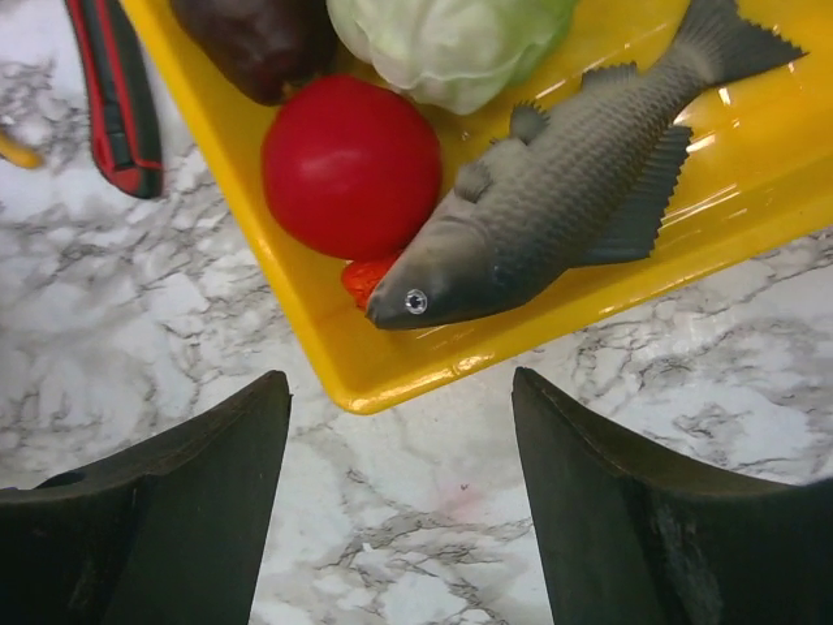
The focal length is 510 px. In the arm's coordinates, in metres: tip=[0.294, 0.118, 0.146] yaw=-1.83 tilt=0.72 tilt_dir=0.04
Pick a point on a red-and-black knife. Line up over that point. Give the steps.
Red-and-black knife: pixel (125, 139)
Going straight down, the gripper lands at: (445, 332)
Gap right in the image ≈ -0.195 m
Gap up in the image ≈ 0.094 m
Image right, in the arm's axes = (cos(yaw), sin(yaw)) = (cos(-1.83), sin(-1.83)) = (-0.256, -0.967)
Image up, in the arm's axes = (-sin(yaw), cos(yaw)) = (0.967, -0.256)
Move = gap right · image right + gap up · image up = -0.195 · (-0.256, -0.967) + 0.094 · (0.967, -0.256) = (0.141, 0.165) m
Goal = tip + move = (0.294, 0.118) + (0.141, 0.165) = (0.435, 0.283) m
Distance to move = √(0.141² + 0.165²) = 0.217 m
Lined up before moving (within 0.02 m)? 0.217 ≥ 0.02, so no
